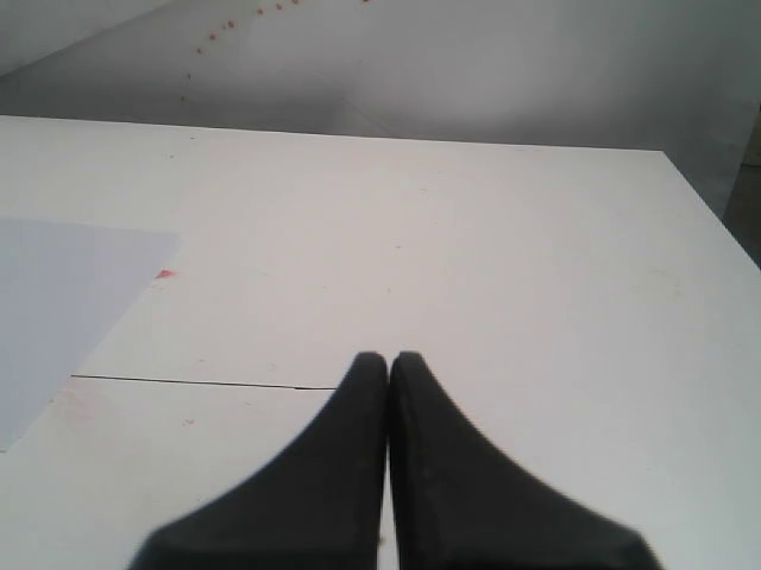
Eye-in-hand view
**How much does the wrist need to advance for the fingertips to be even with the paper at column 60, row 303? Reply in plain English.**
Measured along the approach axis, the fingertips are short of the paper at column 60, row 303 by 27.3 cm.

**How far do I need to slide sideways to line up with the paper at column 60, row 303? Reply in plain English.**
The left-right offset of the paper at column 60, row 303 with respect to the end effector is 21.9 cm to the left.

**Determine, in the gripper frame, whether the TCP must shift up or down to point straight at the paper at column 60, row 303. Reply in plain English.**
In the gripper's frame, the vertical direction toward the paper at column 60, row 303 is down.

